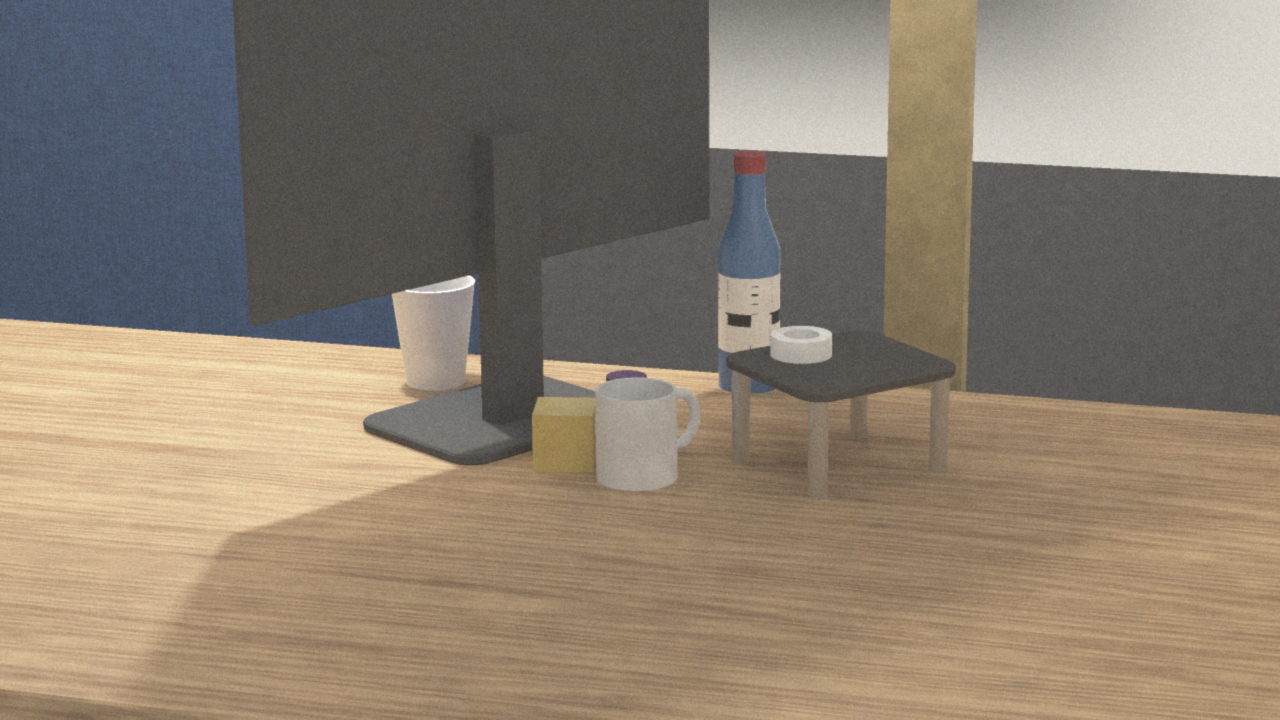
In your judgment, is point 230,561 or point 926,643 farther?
point 230,561

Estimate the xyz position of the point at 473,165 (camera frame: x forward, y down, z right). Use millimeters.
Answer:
(2293, -176, -150)

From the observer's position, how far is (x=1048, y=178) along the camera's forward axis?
6633mm

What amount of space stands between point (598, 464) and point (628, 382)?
0.262ft

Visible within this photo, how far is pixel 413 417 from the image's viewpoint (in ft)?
7.774

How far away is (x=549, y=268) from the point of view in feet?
18.941

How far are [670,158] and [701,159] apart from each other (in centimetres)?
4.3

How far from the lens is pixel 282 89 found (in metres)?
2.129

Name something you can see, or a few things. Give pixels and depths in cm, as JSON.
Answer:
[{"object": "bottle", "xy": [747, 270], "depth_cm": 243.0}, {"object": "cup", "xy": [435, 333], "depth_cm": 246.0}]

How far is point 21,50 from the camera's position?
4.201 metres

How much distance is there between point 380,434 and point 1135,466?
685mm

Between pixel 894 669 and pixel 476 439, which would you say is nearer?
pixel 894 669

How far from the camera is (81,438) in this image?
2350 millimetres

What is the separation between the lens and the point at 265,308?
2.162 meters

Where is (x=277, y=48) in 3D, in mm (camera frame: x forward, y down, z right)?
(2117, -260, -302)

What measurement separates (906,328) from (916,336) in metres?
0.020

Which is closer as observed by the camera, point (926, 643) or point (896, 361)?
point (926, 643)

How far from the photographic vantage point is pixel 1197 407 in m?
4.735
